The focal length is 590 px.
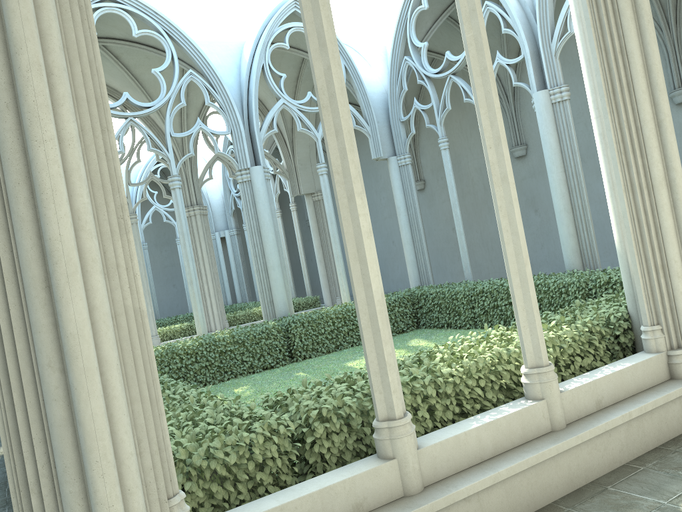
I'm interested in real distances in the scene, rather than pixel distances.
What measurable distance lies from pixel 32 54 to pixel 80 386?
1.44 m

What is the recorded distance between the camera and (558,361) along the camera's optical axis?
5.03 metres

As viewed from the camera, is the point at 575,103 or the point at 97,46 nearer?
the point at 97,46

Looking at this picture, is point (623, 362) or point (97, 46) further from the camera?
point (623, 362)

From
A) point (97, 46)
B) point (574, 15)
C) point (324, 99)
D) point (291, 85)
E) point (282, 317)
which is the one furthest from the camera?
point (291, 85)

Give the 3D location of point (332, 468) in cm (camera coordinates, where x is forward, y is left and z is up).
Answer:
(372, 6, -134)

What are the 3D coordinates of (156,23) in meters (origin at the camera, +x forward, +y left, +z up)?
(11.65, 3.63, 4.58)

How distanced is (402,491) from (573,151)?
815cm

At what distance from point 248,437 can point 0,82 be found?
2.25m

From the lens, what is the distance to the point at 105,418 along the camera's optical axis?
2.55 meters

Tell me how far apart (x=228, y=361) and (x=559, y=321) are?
22.5 feet

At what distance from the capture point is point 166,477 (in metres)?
2.88

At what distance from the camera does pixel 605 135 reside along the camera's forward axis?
5026 mm

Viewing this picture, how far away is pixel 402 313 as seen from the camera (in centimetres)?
1278

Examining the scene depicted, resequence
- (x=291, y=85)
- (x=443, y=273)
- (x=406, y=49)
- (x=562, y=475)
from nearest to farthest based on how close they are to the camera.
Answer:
(x=562, y=475)
(x=406, y=49)
(x=291, y=85)
(x=443, y=273)

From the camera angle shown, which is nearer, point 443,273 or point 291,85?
point 291,85

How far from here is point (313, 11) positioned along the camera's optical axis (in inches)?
140

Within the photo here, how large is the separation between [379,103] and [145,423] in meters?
12.5

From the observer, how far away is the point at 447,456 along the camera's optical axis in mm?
3661

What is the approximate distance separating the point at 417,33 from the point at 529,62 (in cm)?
421

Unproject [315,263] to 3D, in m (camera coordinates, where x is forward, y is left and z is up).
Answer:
(28.14, 1.22, -0.36)

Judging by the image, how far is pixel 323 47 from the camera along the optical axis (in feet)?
11.7

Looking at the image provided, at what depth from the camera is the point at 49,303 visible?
2554 mm
